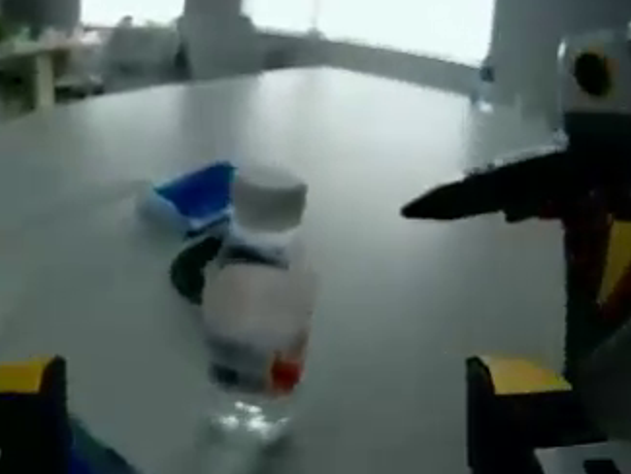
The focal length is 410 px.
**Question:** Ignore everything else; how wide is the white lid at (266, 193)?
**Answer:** roughly 3.1 centimetres

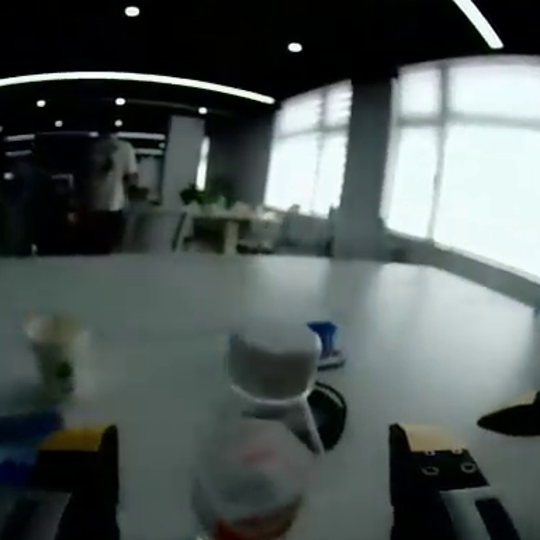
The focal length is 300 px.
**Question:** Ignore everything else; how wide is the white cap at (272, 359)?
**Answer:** roughly 2.9 centimetres

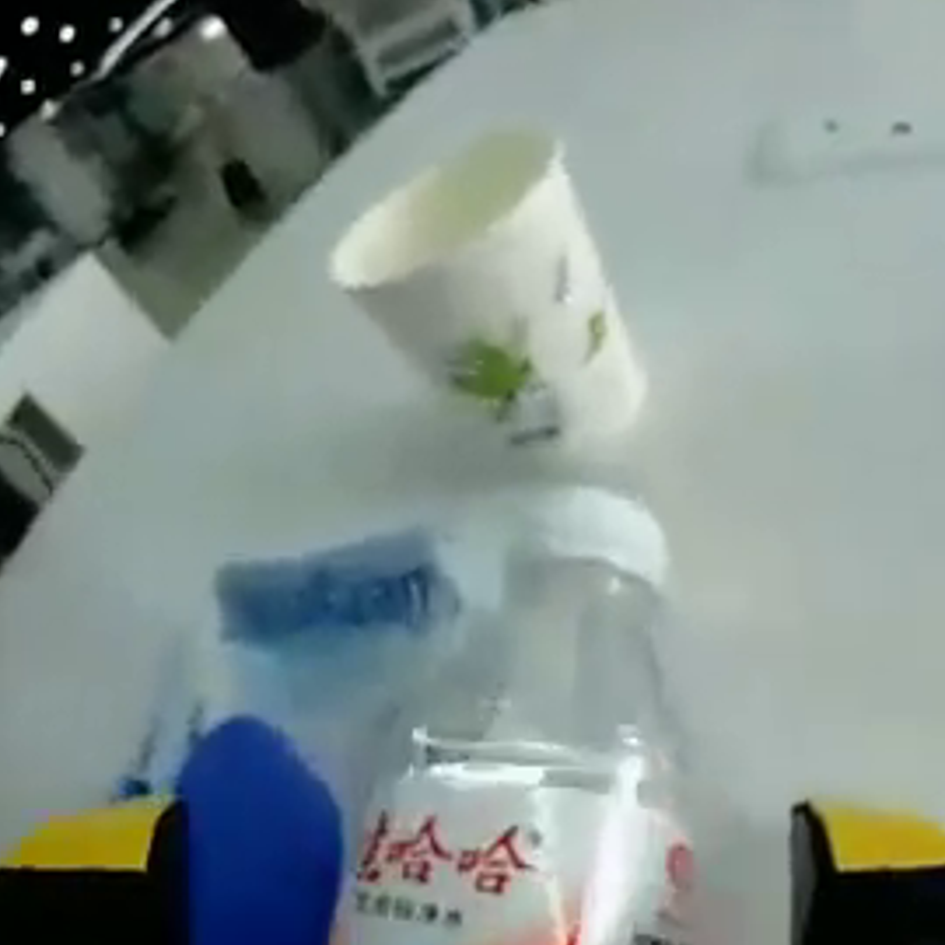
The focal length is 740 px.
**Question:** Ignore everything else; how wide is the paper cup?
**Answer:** roughly 5.6 centimetres

